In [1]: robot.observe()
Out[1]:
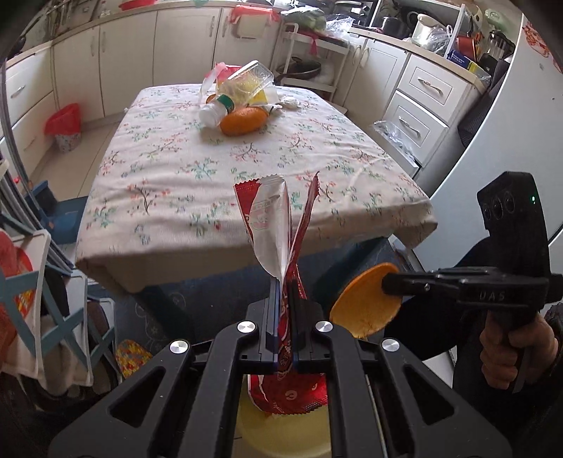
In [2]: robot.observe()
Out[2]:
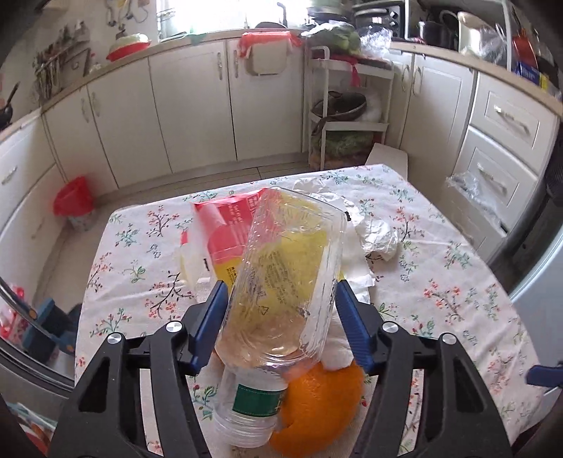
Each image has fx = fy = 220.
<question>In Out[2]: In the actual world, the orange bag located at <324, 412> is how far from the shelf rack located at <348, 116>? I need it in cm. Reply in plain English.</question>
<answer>About 99.0cm, straight-line.</answer>
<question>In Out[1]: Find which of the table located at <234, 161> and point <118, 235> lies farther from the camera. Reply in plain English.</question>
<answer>The table located at <234, 161>.</answer>
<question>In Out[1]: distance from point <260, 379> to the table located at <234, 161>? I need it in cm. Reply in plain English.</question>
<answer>Approximately 24.2cm.</answer>
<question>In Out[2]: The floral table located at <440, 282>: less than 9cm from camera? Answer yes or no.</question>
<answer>no</answer>
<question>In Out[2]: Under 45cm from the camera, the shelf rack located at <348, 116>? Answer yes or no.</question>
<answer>no</answer>
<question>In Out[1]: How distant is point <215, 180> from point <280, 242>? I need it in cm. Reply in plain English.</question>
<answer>Around 14.6cm.</answer>
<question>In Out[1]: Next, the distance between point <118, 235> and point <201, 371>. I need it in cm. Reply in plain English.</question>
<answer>15.7cm or so.</answer>
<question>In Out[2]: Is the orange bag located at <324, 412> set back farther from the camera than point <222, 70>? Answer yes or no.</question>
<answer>no</answer>
